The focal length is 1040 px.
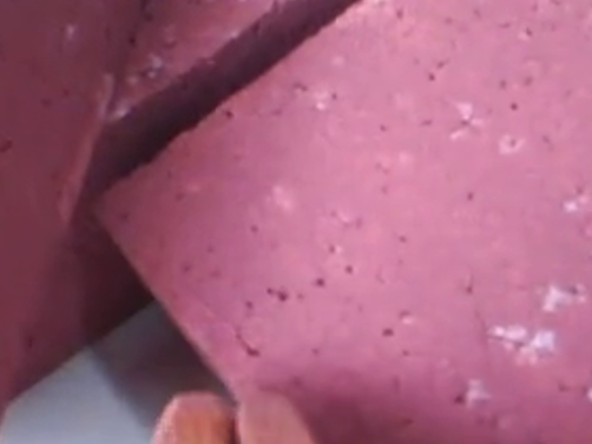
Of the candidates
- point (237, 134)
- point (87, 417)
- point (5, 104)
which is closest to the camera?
point (5, 104)

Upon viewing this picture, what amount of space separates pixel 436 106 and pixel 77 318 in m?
0.078

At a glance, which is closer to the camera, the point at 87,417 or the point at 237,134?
the point at 237,134

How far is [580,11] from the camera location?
0.156m

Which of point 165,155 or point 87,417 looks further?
point 87,417

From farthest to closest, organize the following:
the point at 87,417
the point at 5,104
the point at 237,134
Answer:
1. the point at 87,417
2. the point at 237,134
3. the point at 5,104

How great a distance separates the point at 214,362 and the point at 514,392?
39 millimetres

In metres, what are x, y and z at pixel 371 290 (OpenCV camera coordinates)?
(0.010, 0.009, 0.140)

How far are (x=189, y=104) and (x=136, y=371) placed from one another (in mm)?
56

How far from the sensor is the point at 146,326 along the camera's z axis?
20.0 cm

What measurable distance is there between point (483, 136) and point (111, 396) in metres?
0.088

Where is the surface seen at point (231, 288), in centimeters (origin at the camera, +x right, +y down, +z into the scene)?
(-0.9, 0.9, 14.4)

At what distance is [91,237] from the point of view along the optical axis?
16.9 cm

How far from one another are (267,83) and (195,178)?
0.064ft

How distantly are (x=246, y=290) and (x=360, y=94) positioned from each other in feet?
0.117

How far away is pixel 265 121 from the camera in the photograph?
158 millimetres

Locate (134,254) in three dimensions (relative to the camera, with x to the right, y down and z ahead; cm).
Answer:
(-2.4, 0.5, 15.1)

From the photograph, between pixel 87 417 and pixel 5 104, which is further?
pixel 87 417

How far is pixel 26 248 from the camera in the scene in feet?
0.462

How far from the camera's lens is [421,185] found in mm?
147

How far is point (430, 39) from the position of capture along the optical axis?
159mm

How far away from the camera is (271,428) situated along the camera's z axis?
10.6 centimetres

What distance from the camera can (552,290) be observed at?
5.31 inches
